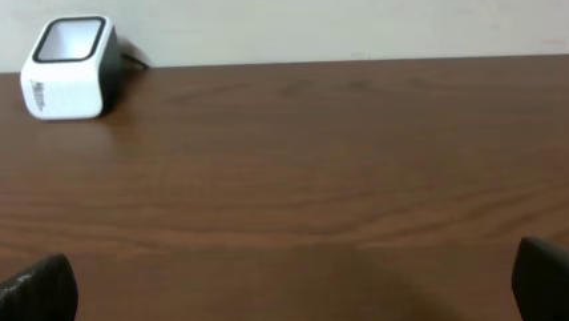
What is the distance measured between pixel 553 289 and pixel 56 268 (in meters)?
0.10

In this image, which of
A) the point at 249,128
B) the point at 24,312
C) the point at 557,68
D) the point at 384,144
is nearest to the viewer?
the point at 24,312

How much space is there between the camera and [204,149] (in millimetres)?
432

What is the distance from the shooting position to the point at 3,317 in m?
0.07

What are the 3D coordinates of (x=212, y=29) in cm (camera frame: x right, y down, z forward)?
(-9.9, -17.9, 57.8)

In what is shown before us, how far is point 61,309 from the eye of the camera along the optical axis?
0.300 ft

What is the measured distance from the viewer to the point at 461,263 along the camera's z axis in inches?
12.00

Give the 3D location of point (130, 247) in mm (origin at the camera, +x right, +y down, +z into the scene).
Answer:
(-116, 65, 330)

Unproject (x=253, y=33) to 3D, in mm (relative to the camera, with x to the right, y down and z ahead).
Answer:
(-43, -174, 581)

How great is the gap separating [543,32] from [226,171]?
48.4cm

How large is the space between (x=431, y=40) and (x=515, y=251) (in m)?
0.36

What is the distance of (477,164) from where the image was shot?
0.40m

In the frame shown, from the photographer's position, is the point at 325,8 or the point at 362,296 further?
the point at 325,8

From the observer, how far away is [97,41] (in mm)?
489

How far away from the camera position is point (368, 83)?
0.54 m

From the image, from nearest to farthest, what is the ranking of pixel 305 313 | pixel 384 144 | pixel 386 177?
pixel 305 313
pixel 386 177
pixel 384 144

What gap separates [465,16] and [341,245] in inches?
16.08

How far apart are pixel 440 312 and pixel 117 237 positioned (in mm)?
238

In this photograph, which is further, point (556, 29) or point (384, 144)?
point (556, 29)

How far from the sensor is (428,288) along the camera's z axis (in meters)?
0.29

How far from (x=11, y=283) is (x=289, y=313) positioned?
0.22 metres

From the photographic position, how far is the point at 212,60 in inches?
23.74

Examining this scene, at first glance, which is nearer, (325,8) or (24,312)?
(24,312)
